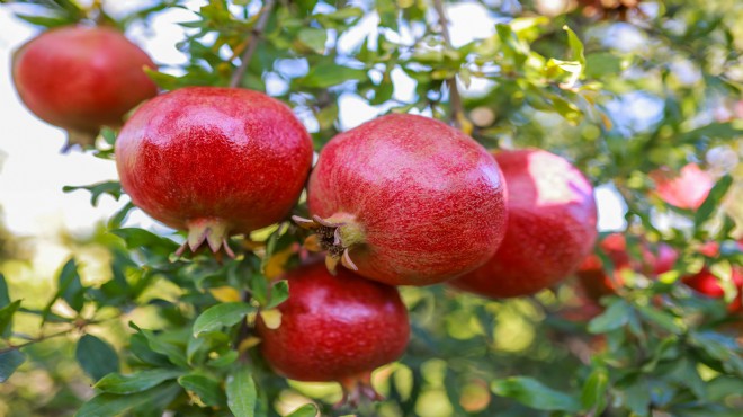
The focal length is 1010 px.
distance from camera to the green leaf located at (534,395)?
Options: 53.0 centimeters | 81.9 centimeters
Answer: 53.0 centimeters
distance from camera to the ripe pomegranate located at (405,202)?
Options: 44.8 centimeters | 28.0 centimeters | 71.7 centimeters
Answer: 44.8 centimeters
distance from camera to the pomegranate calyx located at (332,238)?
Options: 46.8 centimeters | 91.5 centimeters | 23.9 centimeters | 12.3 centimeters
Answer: 46.8 centimeters
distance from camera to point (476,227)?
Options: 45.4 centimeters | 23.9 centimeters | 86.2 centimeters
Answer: 45.4 centimeters
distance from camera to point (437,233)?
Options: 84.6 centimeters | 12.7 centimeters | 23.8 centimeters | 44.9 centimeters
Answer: 44.9 centimeters
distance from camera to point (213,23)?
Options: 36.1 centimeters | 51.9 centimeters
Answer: 51.9 centimeters
